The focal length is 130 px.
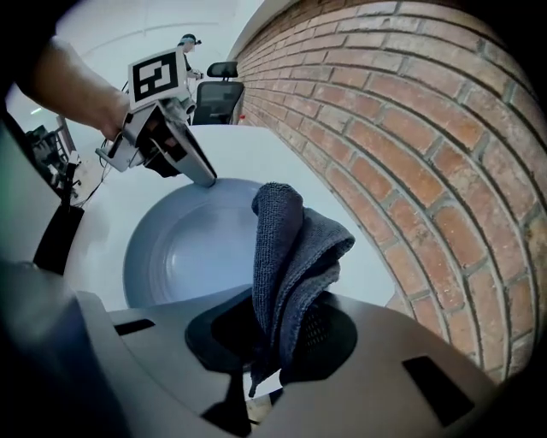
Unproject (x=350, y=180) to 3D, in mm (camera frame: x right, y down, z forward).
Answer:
(179, -88, 273)

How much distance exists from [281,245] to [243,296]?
43 mm

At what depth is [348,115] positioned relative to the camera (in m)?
0.233

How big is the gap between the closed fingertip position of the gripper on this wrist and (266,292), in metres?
0.033

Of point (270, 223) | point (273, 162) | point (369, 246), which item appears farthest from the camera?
point (273, 162)

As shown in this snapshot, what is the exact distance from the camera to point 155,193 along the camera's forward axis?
19.5 cm

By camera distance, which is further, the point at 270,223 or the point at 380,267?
the point at 380,267

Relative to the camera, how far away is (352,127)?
23.4cm

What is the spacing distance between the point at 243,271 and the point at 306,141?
0.418 meters

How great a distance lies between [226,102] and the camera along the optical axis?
3.116ft

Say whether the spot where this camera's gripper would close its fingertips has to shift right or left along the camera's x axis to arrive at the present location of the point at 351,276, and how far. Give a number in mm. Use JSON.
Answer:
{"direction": "right", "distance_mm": 141}

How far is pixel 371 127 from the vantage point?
19.6cm

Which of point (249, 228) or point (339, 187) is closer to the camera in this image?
point (249, 228)

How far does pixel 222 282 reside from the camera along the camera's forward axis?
0.454 feet

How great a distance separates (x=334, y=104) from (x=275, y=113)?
0.364 m

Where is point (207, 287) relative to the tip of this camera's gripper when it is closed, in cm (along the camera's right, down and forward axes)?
(-7.4, 3.0, 2.9)

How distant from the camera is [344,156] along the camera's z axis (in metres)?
0.274

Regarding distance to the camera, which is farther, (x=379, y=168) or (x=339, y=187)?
(x=339, y=187)

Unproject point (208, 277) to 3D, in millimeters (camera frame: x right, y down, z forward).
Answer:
(-79, 71, 138)

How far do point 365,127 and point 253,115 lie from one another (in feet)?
2.822

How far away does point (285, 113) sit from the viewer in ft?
1.489

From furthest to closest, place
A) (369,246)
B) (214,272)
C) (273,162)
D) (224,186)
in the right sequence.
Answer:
1. (273,162)
2. (369,246)
3. (224,186)
4. (214,272)

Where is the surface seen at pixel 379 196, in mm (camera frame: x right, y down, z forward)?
(211, -44, 216)

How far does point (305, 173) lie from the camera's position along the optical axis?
0.370 m

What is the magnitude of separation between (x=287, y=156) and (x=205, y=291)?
429 millimetres

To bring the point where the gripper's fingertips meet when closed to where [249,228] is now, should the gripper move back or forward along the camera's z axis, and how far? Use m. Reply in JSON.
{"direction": "forward", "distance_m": 0.078}

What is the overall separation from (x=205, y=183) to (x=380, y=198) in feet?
1.052
